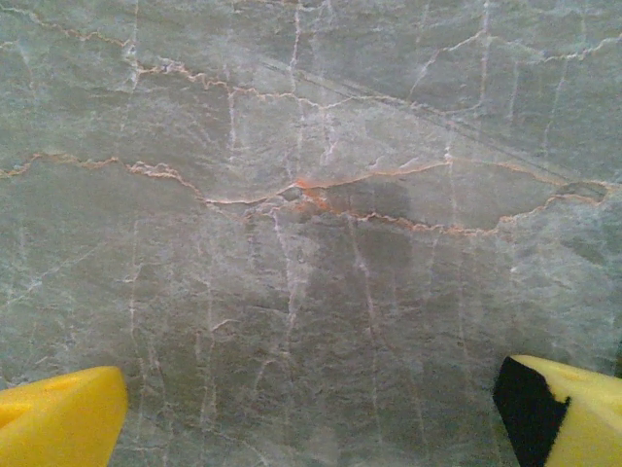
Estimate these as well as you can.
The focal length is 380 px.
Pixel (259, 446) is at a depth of 10.1cm.
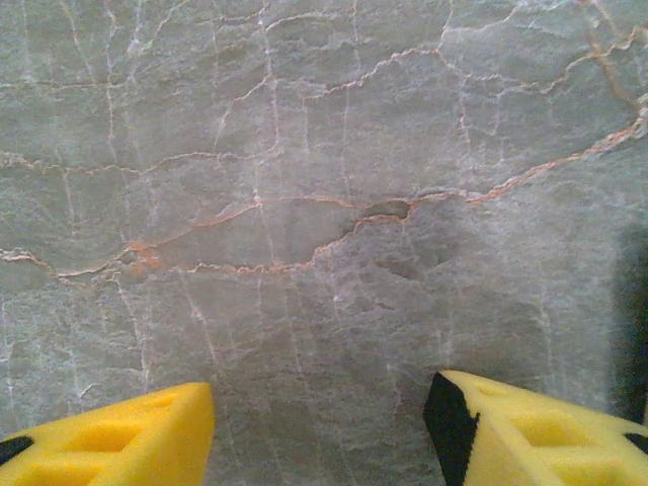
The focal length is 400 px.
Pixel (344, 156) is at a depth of 9.7cm.
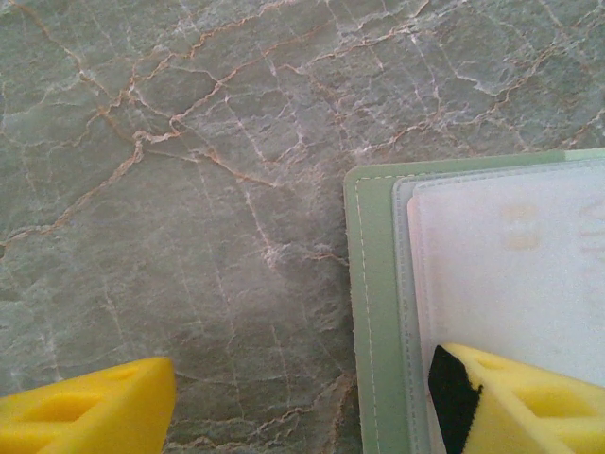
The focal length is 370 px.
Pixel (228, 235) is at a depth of 10.9cm.
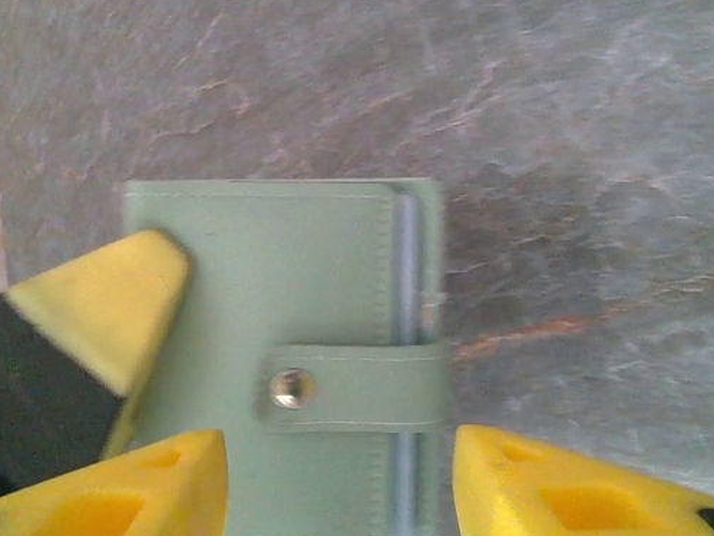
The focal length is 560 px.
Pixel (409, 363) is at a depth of 13.3cm.
